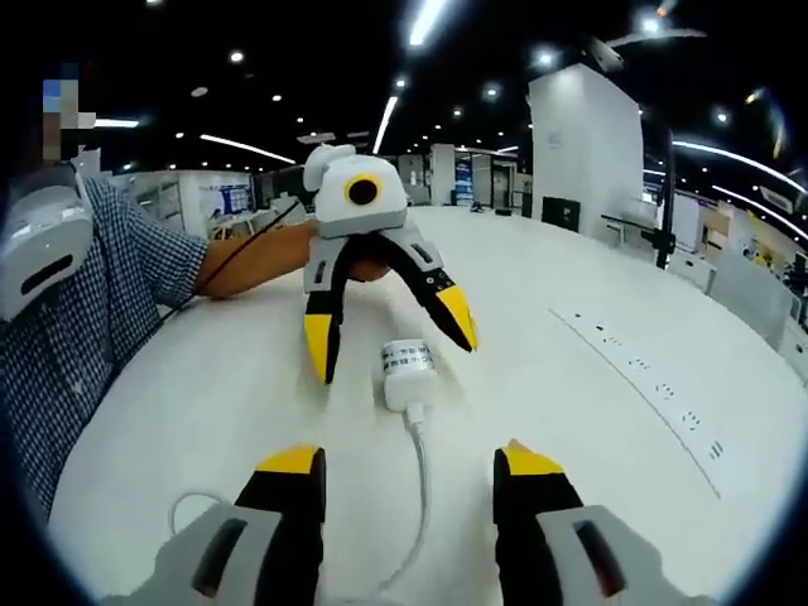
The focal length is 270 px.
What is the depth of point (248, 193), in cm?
570.9
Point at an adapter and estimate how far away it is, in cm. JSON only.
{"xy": [407, 371], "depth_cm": 16.4}
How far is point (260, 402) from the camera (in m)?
0.179
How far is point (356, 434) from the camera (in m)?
0.158
